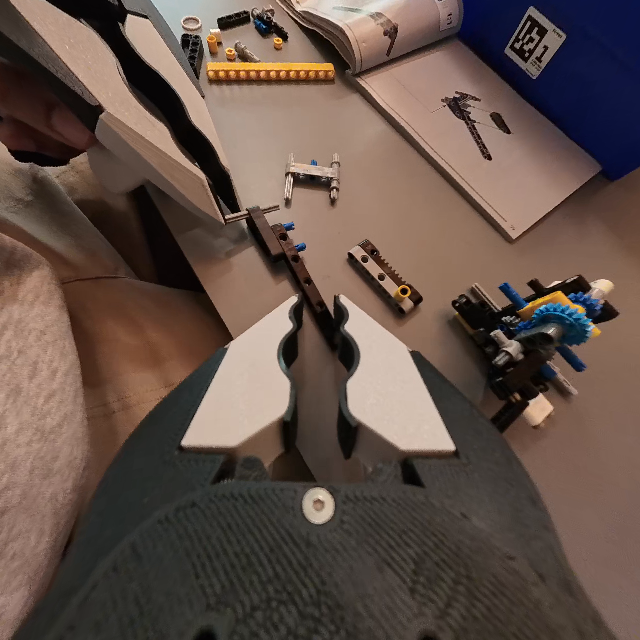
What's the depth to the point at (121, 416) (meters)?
0.153m.
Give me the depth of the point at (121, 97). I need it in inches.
4.6in.
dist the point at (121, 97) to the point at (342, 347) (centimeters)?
14.5cm.
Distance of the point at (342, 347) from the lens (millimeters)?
110mm.
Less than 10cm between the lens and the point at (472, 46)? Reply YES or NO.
NO.
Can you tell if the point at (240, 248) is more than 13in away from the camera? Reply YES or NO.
NO.
